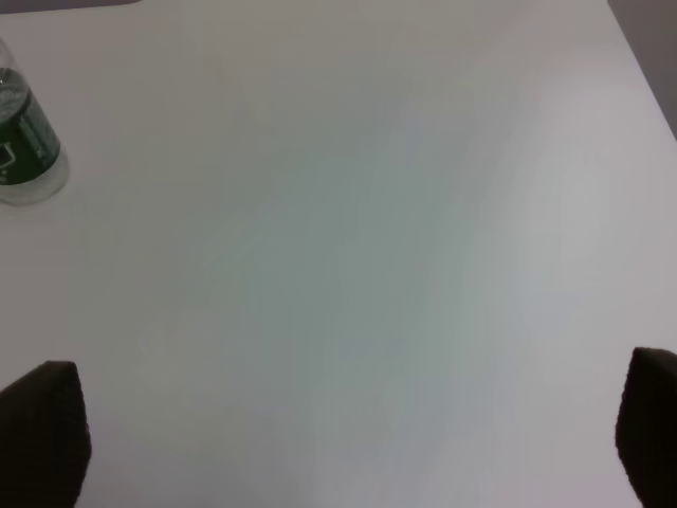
Weighing the spot at pixel 239,493 against the spot at pixel 188,194 for camera distance, the nearer is the spot at pixel 239,493.
Weighing the spot at pixel 359,447 against the spot at pixel 630,204 for camera distance, the nearer is the spot at pixel 359,447.
Measured in 3D, the distance from the spot at pixel 359,447 to the spot at pixel 607,103 is 30.2 cm.
